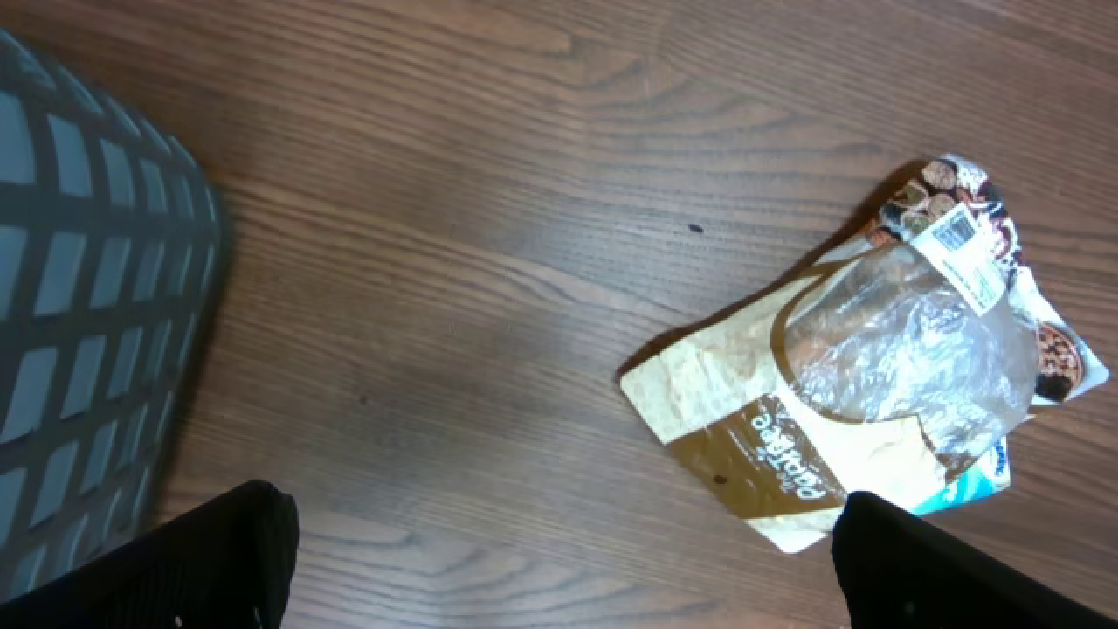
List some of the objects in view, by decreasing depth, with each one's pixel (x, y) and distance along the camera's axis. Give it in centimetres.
crumpled snack bag: [898, 367], 28.0 cm
gray plastic basket: [114, 241], 17.5 cm

